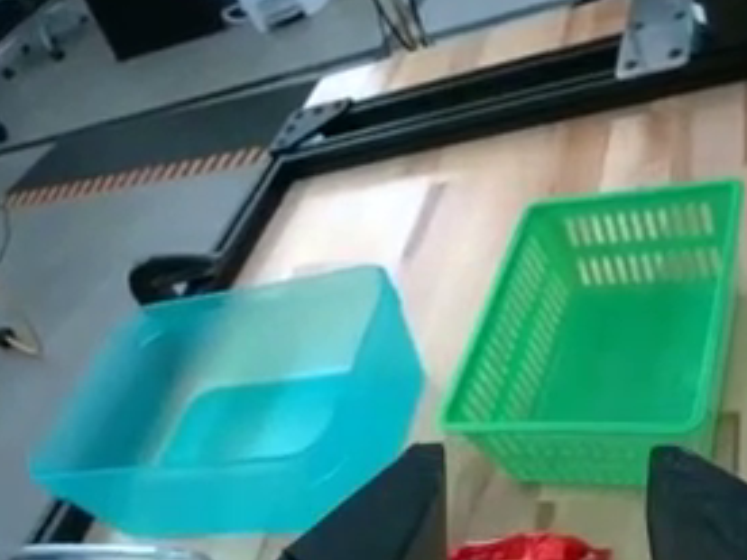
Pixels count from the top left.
Prompt: For someone standing behind the camera and looking the same way, is the teal bin at 250,388 to their right or left?
Response: left

Prompt: Someone sees this photo reflected in a mirror. Which half, right or left, should they look at to find the green basket at 604,336?
Response: left

Prompt: To drag the green basket at 604,336 toward the middle of the image, which side of it do you hold, right or left?
Response: left

